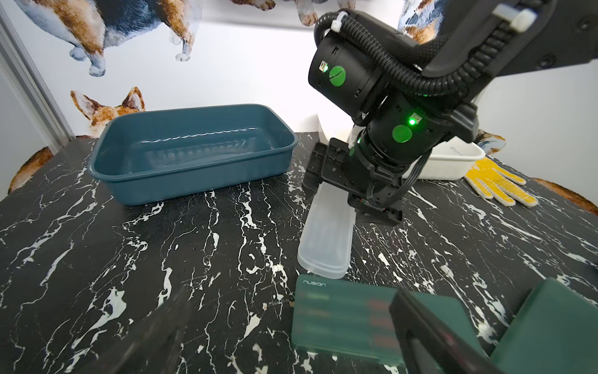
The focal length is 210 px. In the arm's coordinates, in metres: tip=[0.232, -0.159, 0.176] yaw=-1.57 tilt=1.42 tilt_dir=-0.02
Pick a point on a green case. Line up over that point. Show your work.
Green case: pixel (341, 316)
Where the gripper would land: below the image
Error right in the image ≈ 0.071 m
Error up in the image ≈ 0.060 m
Image right, in the arm's axes = (cos(yaw), sin(yaw)) = (cos(-1.57), sin(-1.57)) = (0.001, -1.000)
Image up, in the arm's axes = (-sin(yaw), cos(yaw)) = (1.000, 0.001)
Move = error right · image right + error up · image up = 0.071 · (0.001, -1.000) + 0.060 · (1.000, 0.001) = (0.060, -0.071) m
New position = tip + move = (0.232, -0.159) + (0.060, -0.071) = (0.292, -0.230) m
Length of the move = √(0.060² + (-0.071)²) = 0.093 m
Already lined up (within 0.02 m)? 0.093 ≥ 0.02, so no
